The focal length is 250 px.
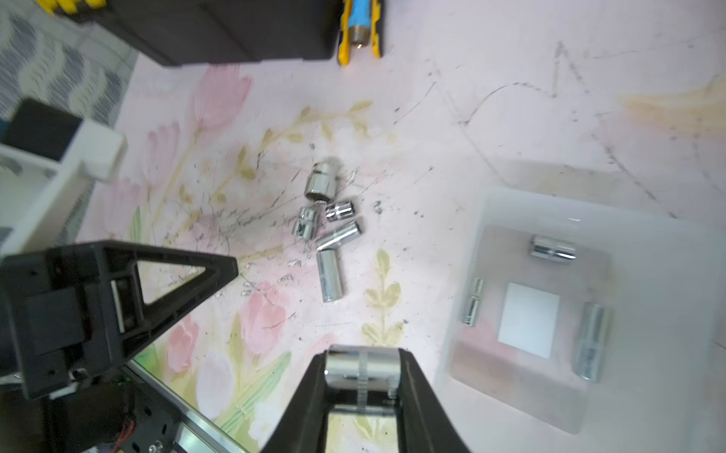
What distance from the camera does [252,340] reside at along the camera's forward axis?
28.9cm

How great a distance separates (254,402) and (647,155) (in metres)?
0.413

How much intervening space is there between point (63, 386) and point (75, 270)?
2.11 inches

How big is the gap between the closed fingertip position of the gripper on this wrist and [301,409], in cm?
3.2

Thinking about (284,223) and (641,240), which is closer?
(641,240)

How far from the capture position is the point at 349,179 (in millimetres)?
279

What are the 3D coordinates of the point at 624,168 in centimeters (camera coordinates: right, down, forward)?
(20.5, -3.8, 19.6)

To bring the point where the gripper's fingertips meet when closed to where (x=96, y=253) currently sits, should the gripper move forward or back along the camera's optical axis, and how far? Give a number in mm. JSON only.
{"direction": "forward", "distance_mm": 46}

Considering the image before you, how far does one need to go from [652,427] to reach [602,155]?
0.591ft

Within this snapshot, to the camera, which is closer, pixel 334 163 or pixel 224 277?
pixel 224 277

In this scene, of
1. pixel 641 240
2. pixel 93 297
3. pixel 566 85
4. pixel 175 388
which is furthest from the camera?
pixel 175 388

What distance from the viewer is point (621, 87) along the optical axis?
0.206 metres

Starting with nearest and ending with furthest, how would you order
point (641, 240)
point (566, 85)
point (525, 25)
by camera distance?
point (641, 240) < point (566, 85) < point (525, 25)

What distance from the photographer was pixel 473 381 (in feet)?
0.678

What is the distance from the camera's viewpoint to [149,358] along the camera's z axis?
0.340 meters

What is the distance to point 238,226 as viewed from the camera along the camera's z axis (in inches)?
12.73

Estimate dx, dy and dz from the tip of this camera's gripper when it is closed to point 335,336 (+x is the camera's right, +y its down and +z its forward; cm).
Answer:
(-2.5, 5.8, 16.1)

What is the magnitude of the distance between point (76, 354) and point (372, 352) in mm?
159

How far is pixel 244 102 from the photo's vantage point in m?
0.356

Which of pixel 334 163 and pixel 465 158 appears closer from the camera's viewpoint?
pixel 465 158

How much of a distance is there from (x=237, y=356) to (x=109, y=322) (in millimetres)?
179

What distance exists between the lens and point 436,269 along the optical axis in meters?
0.232

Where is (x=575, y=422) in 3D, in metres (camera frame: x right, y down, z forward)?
(0.154, 0.134, 0.181)

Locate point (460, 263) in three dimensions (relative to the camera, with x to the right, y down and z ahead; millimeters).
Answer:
(90, 35, 226)

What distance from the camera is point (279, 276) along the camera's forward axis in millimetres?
291

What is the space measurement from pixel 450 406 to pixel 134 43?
1.898 ft

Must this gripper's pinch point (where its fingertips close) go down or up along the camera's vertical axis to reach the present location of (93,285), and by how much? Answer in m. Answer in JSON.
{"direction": "up", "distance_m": 0.018}
